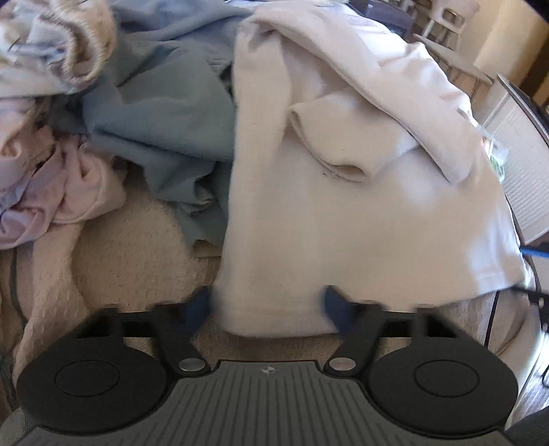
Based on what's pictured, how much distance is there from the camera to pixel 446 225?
17.6 cm

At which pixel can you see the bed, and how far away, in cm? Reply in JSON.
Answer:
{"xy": [130, 247], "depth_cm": 15.6}

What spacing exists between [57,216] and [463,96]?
44.9 cm

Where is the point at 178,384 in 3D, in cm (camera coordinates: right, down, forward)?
(-2.2, 3.8, 5.1)

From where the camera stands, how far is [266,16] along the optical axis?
0.607ft

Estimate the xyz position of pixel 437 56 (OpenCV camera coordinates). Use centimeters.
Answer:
(81.7, -83.1, 81.7)

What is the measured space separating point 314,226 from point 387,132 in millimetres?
111

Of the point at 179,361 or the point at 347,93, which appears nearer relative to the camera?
the point at 179,361

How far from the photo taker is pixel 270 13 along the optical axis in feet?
0.612

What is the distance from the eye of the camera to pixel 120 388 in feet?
0.149

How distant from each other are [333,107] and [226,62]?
0.342 ft

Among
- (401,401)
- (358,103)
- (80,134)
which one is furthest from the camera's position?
(358,103)

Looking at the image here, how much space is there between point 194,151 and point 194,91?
5.1 centimetres

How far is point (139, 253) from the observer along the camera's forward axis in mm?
156

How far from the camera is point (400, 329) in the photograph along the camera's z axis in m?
0.078

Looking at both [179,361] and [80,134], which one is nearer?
[179,361]

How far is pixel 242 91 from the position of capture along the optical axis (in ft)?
0.592

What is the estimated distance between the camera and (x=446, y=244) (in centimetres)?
16.8
